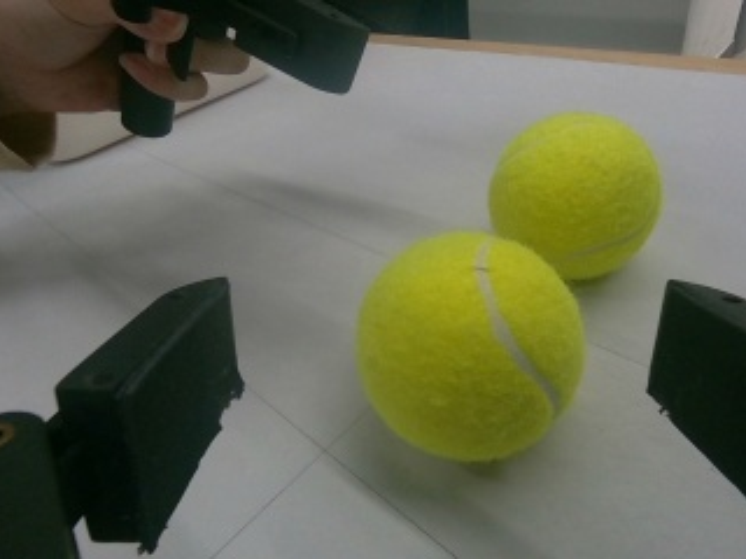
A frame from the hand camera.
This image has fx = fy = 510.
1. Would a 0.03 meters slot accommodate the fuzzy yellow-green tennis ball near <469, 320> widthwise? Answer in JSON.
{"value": false}
